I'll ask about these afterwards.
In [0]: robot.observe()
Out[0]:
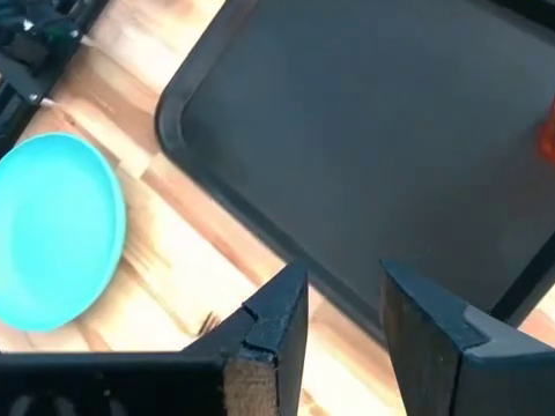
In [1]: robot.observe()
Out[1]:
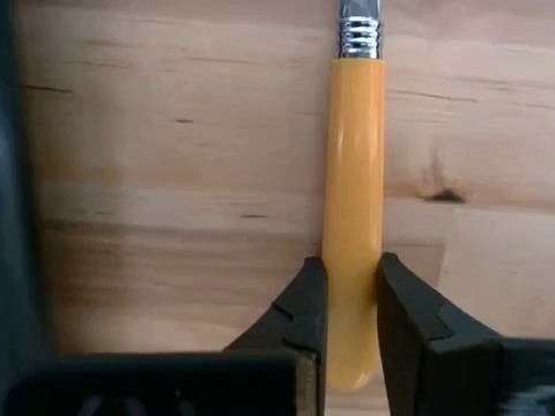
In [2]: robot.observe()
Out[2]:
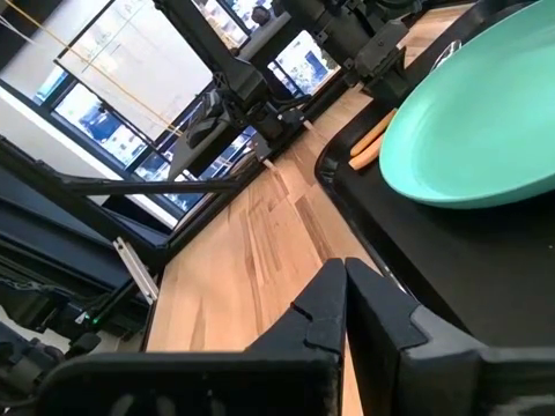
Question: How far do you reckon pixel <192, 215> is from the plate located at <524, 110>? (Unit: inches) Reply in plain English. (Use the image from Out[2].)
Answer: The plate located at <524, 110> lies at a distance from pixel <192, 215> of about 26.8 inches.

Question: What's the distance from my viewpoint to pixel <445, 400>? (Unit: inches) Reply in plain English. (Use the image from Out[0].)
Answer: The distance from the camera to pixel <445, 400> is 2.5 inches.

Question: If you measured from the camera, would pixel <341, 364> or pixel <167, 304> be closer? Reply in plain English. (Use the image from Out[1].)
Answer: Of pixel <341, 364> and pixel <167, 304>, the one in front from the camera's view is pixel <341, 364>.

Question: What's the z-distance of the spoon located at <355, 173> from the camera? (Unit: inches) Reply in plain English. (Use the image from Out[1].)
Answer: The spoon located at <355, 173> sits 3.9 inches from the camera.

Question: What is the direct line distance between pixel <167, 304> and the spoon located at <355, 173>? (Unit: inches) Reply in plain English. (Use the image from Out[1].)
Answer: The estimated distance from the spoon located at <355, 173> to pixel <167, 304> is 2.9 inches.

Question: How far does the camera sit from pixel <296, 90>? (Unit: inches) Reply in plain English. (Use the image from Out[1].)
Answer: From the lens, pixel <296, 90> is about 4.1 inches away.

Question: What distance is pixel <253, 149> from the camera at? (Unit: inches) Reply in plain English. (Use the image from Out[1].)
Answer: The distance between the lens and pixel <253, 149> is 4.3 inches.

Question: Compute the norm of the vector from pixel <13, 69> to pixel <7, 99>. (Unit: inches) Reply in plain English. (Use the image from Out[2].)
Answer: The vector from pixel <13, 69> to pixel <7, 99> has a length of 9.9 inches.

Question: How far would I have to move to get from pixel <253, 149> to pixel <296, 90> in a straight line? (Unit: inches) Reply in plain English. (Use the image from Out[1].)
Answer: In the real scene, pixel <253, 149> and pixel <296, 90> are separated by 0.8 inches, point to point.

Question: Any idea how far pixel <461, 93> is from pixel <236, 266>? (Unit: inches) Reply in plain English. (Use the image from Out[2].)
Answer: Straight-line distance, pixel <461, 93> to pixel <236, 266>: 14.7 inches.

